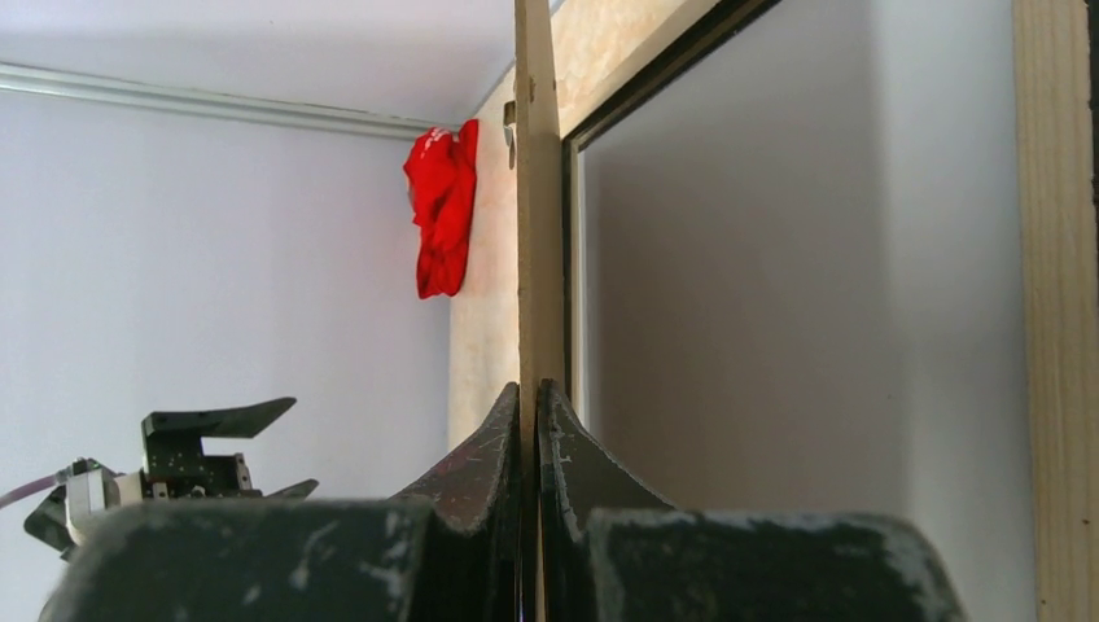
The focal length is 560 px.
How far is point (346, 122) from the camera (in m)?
0.89
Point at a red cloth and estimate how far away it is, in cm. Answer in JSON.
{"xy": [441, 165], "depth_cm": 77.6}
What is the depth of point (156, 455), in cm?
50.9
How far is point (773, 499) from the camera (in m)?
0.24
